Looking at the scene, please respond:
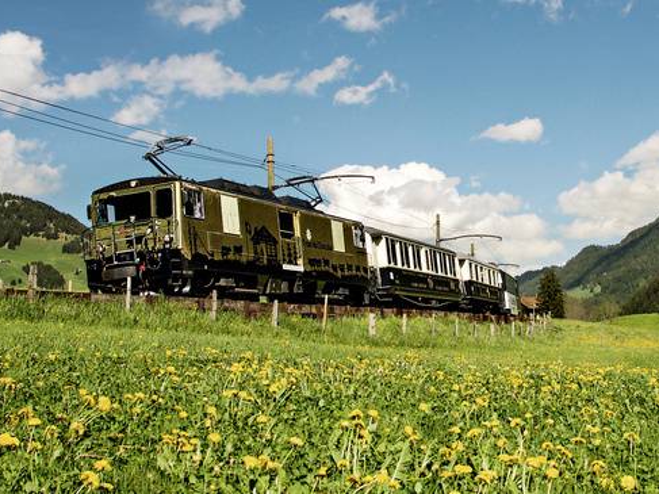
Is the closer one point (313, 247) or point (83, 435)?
point (83, 435)

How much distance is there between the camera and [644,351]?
3481cm

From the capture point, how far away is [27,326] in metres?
15.3

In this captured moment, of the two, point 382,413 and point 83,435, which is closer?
point 83,435

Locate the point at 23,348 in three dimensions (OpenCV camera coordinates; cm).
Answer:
(-448, 149, 951)

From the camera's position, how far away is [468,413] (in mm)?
6502

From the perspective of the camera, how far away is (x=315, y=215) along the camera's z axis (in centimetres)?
2865

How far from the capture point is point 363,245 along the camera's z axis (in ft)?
108

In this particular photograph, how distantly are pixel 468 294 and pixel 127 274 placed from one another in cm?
3147

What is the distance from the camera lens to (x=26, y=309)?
18780 mm

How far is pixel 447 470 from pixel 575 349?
99.4ft

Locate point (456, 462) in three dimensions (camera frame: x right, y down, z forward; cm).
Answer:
(88, 150, 454)

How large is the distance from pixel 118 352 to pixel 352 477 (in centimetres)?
786

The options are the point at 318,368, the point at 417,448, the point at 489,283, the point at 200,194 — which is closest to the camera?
the point at 417,448

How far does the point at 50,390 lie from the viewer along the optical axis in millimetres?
6234

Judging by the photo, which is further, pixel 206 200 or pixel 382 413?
pixel 206 200

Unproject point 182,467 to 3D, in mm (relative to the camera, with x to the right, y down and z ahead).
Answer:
(-890, 1331, 3923)

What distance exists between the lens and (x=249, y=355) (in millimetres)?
9874

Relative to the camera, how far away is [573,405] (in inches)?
310

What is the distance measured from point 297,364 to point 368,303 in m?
24.0

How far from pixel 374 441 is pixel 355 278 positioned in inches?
1055

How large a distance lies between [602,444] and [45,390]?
5082 mm

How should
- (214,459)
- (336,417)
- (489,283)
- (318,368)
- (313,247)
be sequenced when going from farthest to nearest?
(489,283), (313,247), (318,368), (336,417), (214,459)
